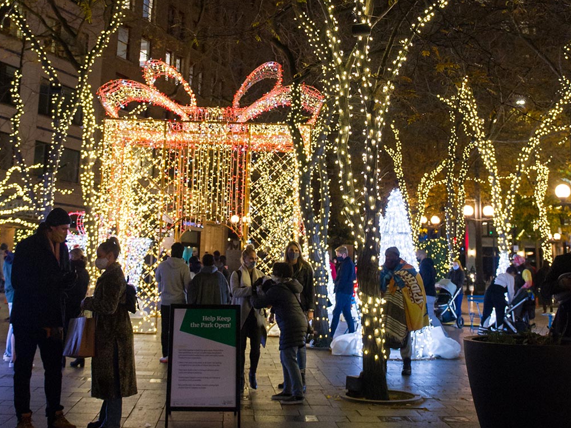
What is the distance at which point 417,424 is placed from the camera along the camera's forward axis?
7982mm

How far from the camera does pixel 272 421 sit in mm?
7986

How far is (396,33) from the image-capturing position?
1072cm

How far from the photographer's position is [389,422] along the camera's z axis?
8066 millimetres

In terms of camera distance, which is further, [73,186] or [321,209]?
[73,186]

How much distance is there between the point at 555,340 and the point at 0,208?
1158 inches

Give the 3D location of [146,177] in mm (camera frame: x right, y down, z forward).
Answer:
(-3277, -864, 17396)

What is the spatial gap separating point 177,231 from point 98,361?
33.7 feet

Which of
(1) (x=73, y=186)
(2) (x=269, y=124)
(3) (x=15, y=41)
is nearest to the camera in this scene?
(2) (x=269, y=124)

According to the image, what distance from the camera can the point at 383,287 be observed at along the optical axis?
11.1 meters

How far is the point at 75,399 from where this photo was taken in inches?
354

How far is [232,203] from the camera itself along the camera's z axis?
17.4 meters

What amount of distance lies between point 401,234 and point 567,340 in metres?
8.23

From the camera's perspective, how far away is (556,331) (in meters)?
7.92

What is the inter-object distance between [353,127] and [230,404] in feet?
73.7

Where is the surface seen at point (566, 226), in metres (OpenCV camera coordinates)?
(15.76, 0.71, 41.49)

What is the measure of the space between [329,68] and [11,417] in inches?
283

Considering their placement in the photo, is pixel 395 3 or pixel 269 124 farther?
pixel 269 124

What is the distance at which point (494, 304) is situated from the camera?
1672 centimetres

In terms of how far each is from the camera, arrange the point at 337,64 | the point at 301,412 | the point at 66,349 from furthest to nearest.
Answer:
the point at 337,64, the point at 301,412, the point at 66,349

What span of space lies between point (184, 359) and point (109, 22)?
10.5 meters

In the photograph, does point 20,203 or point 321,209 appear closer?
point 321,209

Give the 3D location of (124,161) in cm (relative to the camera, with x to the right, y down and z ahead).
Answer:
(-365, -120, 1670)
